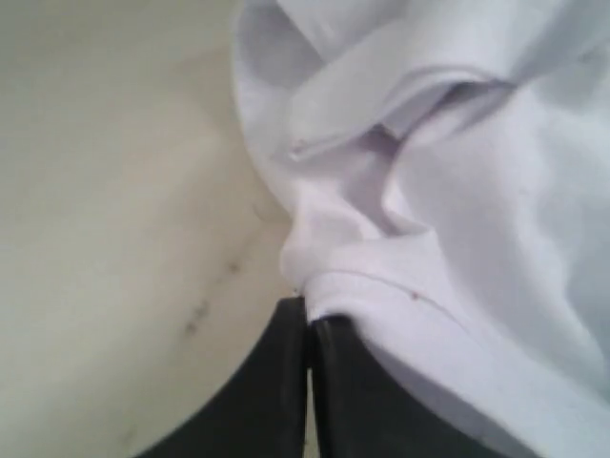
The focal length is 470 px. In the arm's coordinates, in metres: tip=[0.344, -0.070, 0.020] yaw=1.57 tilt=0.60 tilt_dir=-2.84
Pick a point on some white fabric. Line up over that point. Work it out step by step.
White fabric: at (448, 119)
Where the gripper would land: (334, 326)
Error right in the image ≈ 0.041 m
Error up in the image ≈ 0.067 m
Image right, in the arm's axes = (cos(yaw), sin(yaw)) = (cos(1.57), sin(1.57)) = (0.001, 1.000)
Image up, in the arm's axes = (-sin(yaw), cos(yaw)) = (-1.000, 0.001)
Move = error right × image right + error up × image up = 0.041 × (0.001, 1.000) + 0.067 × (-1.000, 0.001) = (-0.067, 0.041) m
Goal = tip + move = (0.344, -0.070) + (-0.067, 0.041) = (0.277, -0.029) m
Length of the move = √((-0.067)² + 0.041²) = 0.079 m
Already lined up (within 0.02 m)? 0.079 ≥ 0.02, so no
